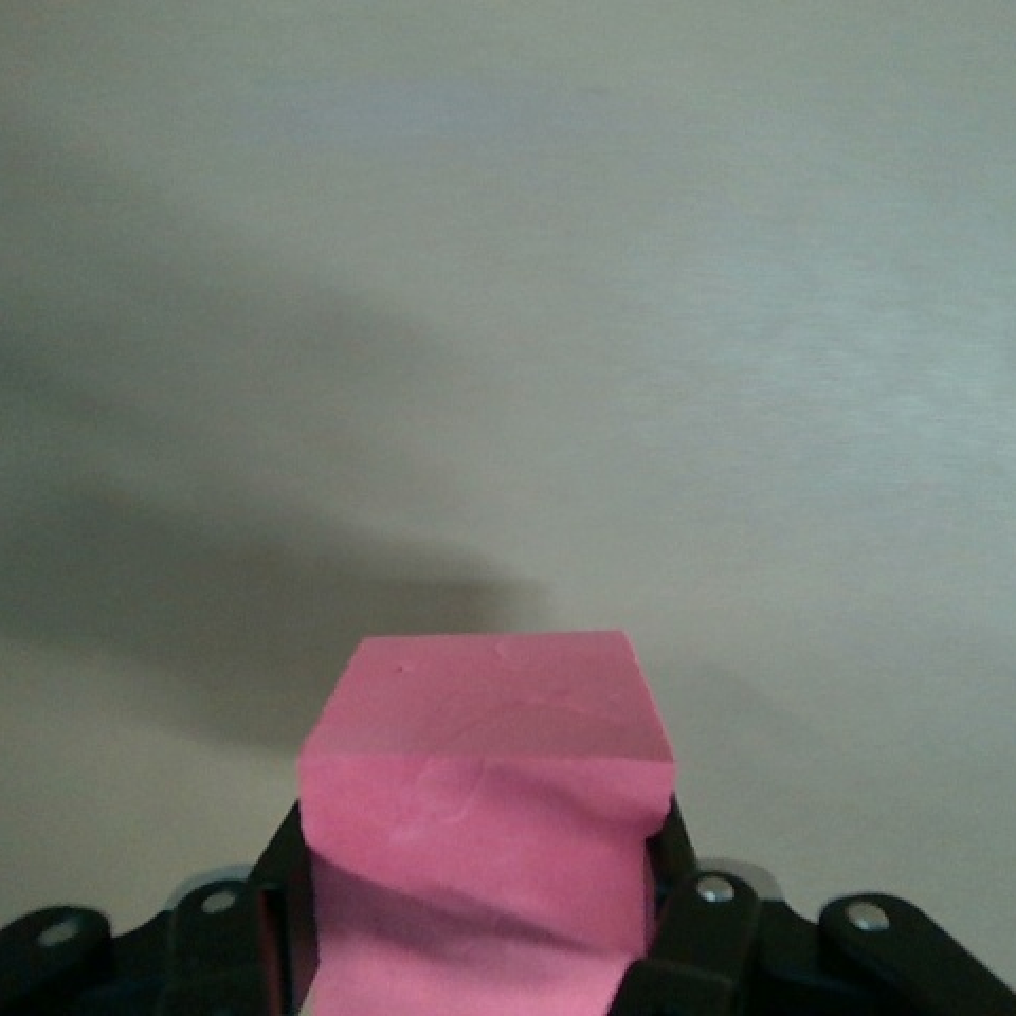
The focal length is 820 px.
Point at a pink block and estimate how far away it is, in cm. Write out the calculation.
Pixel: (487, 773)
Endpoints: (303, 824), (659, 824)
Size in pixels = 659 − 303 = 356 px
Physical size ≈ 5.6 cm
Depth = focal length × physical size ÷ size in pixels = 820 × 5.6 ÷ 356 = 12.9 cm
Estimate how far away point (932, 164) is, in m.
0.211
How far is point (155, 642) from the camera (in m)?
0.232
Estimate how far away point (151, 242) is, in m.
0.209
